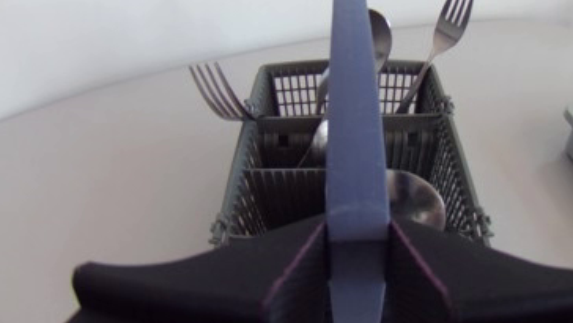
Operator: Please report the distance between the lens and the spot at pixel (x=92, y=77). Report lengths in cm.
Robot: 53.8 cm
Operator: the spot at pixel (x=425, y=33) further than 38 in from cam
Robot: No
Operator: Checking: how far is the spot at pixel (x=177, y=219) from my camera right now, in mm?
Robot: 351 mm
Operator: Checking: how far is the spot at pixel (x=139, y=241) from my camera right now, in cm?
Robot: 33.9 cm
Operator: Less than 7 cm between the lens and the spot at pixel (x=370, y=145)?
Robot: No
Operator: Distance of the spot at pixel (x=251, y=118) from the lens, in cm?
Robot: 26.6 cm
